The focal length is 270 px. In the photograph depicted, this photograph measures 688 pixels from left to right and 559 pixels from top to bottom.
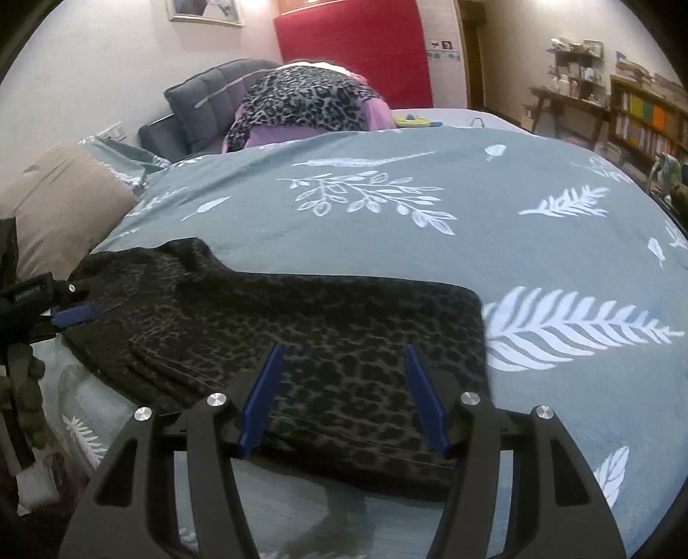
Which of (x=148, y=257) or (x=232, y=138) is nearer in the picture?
(x=148, y=257)

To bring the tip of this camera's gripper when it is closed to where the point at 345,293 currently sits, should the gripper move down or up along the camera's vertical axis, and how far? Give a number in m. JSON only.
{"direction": "up", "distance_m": 0.028}

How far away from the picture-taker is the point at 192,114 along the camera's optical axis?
1.012 metres

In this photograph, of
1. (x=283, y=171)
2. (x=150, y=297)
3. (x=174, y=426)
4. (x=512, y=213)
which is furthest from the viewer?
(x=283, y=171)

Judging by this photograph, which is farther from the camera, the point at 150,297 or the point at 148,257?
the point at 148,257

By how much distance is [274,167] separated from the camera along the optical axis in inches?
22.23

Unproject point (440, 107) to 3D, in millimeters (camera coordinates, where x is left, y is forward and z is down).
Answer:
(-1336, 2813, -2340)

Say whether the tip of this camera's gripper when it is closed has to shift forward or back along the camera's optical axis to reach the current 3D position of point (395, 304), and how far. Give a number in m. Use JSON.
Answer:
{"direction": "forward", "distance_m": 0.053}

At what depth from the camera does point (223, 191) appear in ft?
1.710

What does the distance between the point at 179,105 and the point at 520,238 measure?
58.83 inches

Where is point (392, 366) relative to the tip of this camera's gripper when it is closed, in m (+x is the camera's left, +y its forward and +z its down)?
(-0.030, 0.023, 0.014)

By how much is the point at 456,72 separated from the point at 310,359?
4047 millimetres

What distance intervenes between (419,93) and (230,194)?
10.339ft

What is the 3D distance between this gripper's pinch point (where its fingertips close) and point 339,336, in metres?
0.051

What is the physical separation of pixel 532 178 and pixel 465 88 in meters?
3.644

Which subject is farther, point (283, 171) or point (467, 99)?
point (467, 99)

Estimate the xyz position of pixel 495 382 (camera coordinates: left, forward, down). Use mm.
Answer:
(-109, 154, 71)

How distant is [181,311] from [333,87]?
1.025 m

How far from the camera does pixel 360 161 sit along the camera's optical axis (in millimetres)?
518

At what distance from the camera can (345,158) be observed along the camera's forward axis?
53.7 centimetres

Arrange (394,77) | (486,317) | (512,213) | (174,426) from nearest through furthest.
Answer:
(174,426)
(486,317)
(512,213)
(394,77)

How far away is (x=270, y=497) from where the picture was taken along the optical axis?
0.113 metres

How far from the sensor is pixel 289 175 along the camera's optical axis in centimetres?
52.6

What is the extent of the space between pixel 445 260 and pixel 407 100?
10.753 feet

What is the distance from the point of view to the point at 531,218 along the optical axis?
293 millimetres

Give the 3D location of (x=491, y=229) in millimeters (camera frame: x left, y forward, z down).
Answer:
(-188, 289, -66)

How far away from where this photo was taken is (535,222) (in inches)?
11.23
